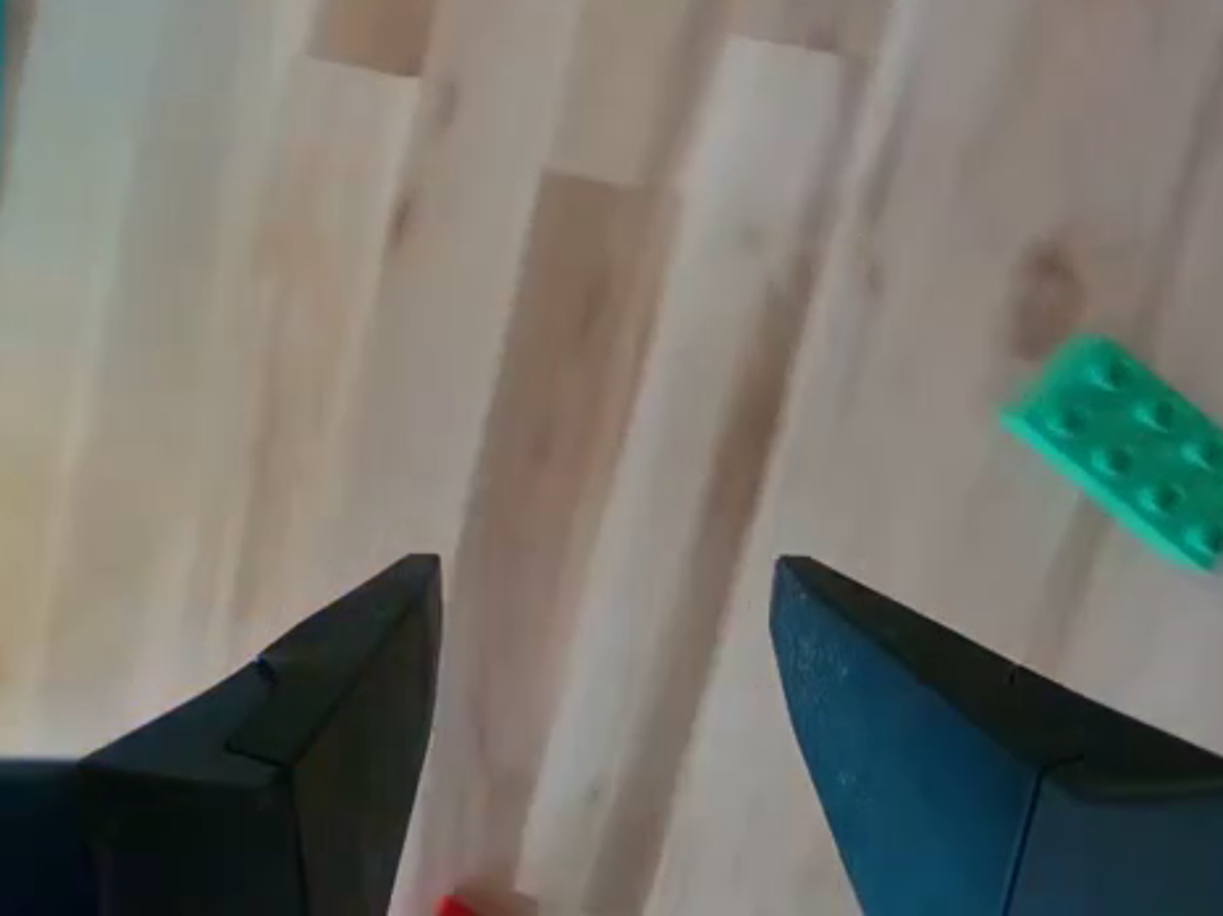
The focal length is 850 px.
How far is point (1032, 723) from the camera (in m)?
0.066
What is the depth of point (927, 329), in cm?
24.8
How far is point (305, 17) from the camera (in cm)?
26.5
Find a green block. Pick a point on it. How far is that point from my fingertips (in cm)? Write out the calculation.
Where the fingertips would meet: at (622, 600), depth ≈ 11.0 cm
Green block: at (1148, 450), depth ≈ 22.4 cm
Ahead = object depth − fingertip depth = 22.4 − 11.0 = 11.4 cm
Right of the fingertips ≈ 15.0 cm
Down from the fingertips ≈ -2.0 cm
Straight-line distance = √(ahead² + right² + down²) = √(11.4² + 15.0² + (-2.0)²) = 18.9 cm
